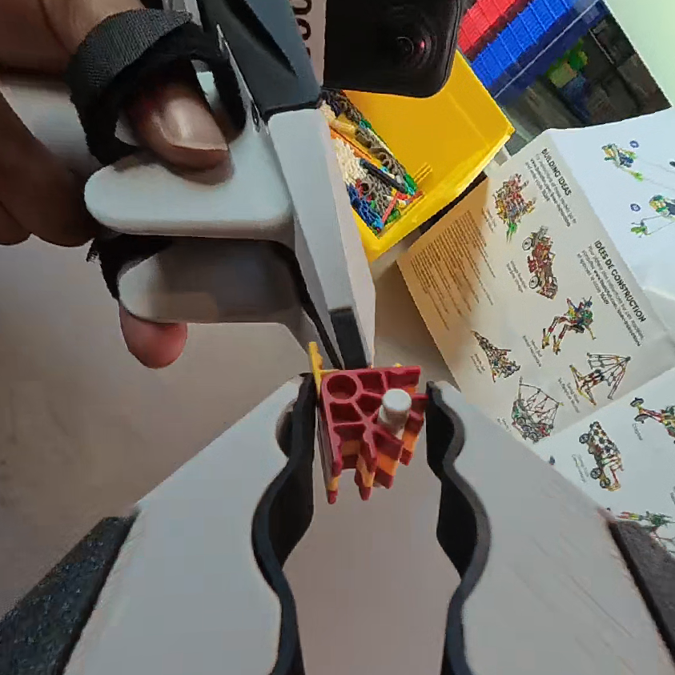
Query: How far is the point at (161, 607) from where the picture was taken?
Result: Approximately 7.7 centimeters
Query: Nearer to camera: the point at (130, 248), or the point at (214, 526)?
Result: The point at (214, 526)
Query: the point at (175, 464) or the point at (297, 200) nearer to camera
Result: The point at (297, 200)
